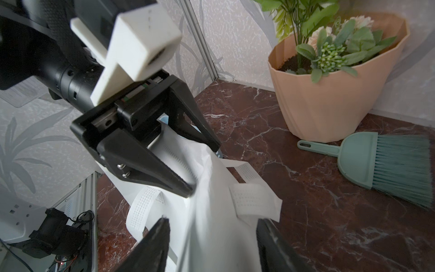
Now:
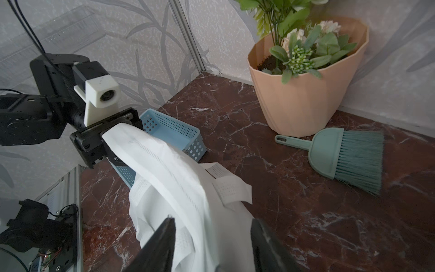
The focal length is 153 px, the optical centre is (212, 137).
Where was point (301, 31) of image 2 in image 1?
[328, 29]
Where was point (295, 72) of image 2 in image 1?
[325, 70]
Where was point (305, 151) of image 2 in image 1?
[333, 157]
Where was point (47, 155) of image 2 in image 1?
[66, 162]
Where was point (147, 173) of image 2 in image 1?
moved
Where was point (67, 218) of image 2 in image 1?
[83, 225]
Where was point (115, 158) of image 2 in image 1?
moved
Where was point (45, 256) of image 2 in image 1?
[61, 263]
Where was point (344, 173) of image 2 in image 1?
[383, 182]
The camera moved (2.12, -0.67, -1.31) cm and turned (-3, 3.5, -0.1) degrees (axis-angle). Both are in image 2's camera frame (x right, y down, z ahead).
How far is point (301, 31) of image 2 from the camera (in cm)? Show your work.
Same point in image 1: (328, 29)
Lens distortion: small, but non-square pixels can throw off triangulation
Estimated depth ≈ 26.6 cm
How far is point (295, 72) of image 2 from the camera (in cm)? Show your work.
Same point in image 1: (325, 70)
Lens distortion: small, but non-square pixels can throw off triangulation
Estimated depth ≈ 24.2 cm
